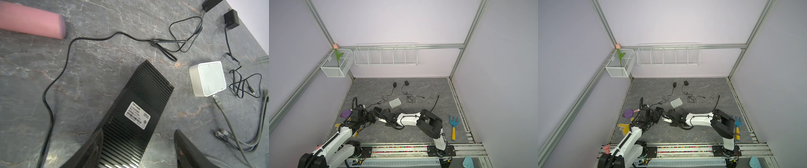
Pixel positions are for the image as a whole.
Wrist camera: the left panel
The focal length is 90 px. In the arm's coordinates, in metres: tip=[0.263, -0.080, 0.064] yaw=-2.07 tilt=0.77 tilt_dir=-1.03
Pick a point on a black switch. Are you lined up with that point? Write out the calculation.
Black switch: at (131, 90)
Where the gripper would land if it went straight down: (125, 129)
Gap right in the image ≈ 0.006 m
Gap up in the image ≈ 0.047 m
Image right, in the arm's axes = (cos(yaw), sin(yaw)) = (cos(-2.07), sin(-2.07)) = (-0.479, -0.878)
Image up, in the arm's axes = (-sin(yaw), cos(yaw)) = (0.878, -0.479)
Move = gap right × image right + gap up × image up = 0.006 × (-0.479, -0.878) + 0.047 × (0.878, -0.479) = (0.038, -0.028) m
Target = tip + move = (0.263, -0.080) + (0.038, -0.028) = (0.301, -0.108) m
Distance to move = √(0.038² + (-0.028)²) = 0.047 m
Lined up (within 0.02 m)? 0.047 ≥ 0.02, so no
